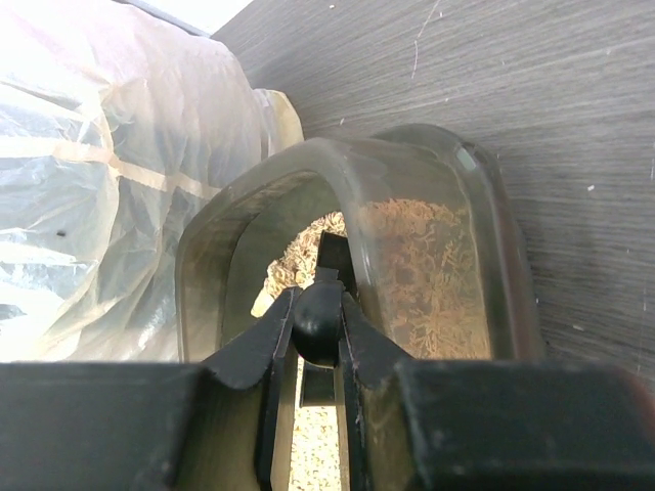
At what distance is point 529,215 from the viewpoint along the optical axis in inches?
8.01

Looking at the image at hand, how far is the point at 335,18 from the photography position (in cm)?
37.9

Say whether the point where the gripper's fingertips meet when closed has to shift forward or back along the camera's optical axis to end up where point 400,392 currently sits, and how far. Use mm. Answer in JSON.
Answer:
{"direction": "back", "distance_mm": 111}

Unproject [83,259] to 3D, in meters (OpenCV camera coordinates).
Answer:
(-0.116, 0.004, 0.195)

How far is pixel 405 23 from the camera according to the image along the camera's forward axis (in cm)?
29.9

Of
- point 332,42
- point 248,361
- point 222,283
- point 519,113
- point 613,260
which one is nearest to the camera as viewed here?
point 248,361

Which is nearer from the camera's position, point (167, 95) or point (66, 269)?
point (66, 269)

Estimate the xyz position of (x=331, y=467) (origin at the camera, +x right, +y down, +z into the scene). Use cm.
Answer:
(0.6, 14.7, 27.0)

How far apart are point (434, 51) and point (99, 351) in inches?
12.57

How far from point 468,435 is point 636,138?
196mm

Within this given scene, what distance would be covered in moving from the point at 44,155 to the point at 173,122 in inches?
3.50

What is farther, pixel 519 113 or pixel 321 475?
pixel 321 475

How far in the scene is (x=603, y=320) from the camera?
0.171 metres

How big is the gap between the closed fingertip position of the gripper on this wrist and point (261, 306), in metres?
0.187

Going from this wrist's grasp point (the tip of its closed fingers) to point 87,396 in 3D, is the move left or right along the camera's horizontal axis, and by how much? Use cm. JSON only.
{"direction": "left", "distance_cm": 1.7}

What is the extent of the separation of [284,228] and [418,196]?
0.619ft

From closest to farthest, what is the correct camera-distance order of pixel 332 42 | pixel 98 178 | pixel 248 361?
pixel 248 361, pixel 98 178, pixel 332 42

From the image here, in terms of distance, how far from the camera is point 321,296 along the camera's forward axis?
11.9 cm

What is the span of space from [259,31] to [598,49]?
447 millimetres

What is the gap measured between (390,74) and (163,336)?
0.897ft

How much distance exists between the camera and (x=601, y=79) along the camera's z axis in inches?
7.27

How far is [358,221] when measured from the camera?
5.46 inches

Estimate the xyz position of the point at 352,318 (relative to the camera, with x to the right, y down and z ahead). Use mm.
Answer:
(8, 19, 111)

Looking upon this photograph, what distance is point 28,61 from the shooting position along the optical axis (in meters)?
0.192

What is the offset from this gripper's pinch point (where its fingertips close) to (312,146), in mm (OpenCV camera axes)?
(-2, -60, 14)

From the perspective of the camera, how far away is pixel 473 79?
0.797 ft
